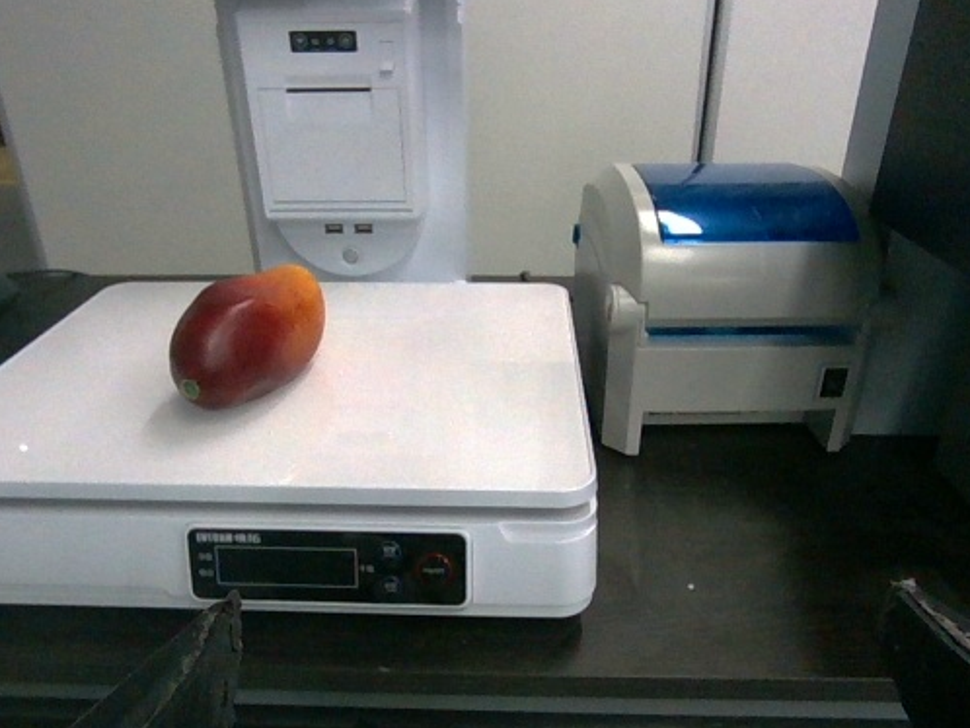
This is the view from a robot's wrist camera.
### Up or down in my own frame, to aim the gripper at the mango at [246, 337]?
Down

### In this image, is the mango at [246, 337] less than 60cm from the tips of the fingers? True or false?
True

